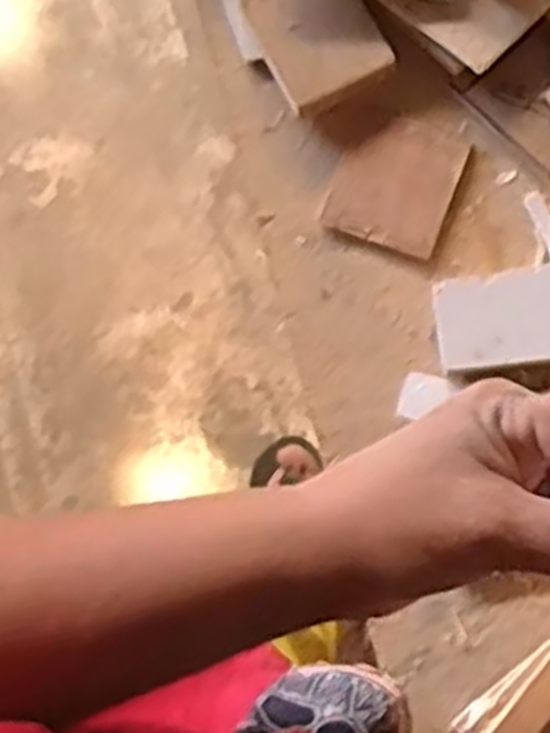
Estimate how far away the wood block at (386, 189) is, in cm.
52.4
